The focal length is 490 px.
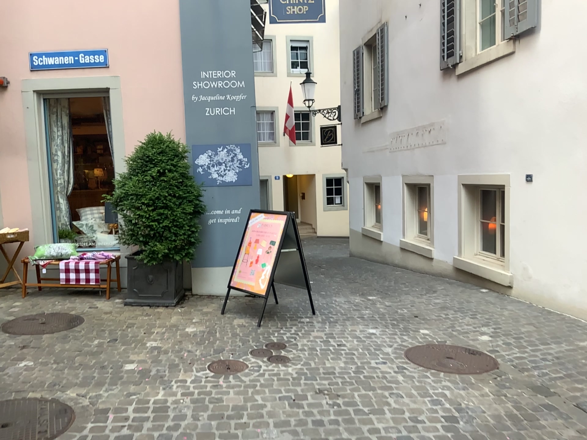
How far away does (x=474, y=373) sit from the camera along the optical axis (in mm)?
3598

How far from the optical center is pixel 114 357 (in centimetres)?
374

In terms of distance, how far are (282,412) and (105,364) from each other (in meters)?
1.49

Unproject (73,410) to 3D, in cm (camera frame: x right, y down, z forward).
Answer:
(-126, 112, 287)

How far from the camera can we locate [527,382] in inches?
134

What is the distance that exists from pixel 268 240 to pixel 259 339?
1017 millimetres

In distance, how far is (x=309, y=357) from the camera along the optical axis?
152 inches

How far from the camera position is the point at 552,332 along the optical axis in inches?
173

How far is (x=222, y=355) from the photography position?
3.87m

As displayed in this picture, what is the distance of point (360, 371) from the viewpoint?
11.8 feet

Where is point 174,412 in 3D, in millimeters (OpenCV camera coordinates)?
(-668, 1125, 2863)

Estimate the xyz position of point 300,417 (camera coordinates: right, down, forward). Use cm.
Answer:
(7, 114, 284)

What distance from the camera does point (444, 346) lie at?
421 centimetres

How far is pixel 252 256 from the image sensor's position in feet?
16.4
